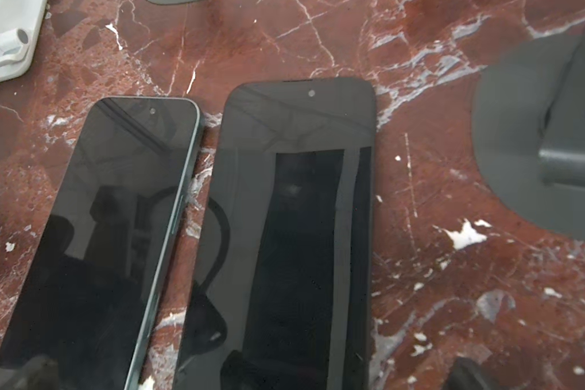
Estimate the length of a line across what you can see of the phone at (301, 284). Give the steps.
True size ≈ 7.0 cm
Edges: (194, 278), (368, 289)
Apparent size = √((368 - 194)² + (289 - 278)²) = 174 px
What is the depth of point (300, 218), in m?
0.160
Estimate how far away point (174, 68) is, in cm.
22.5
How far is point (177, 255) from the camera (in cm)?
17.8
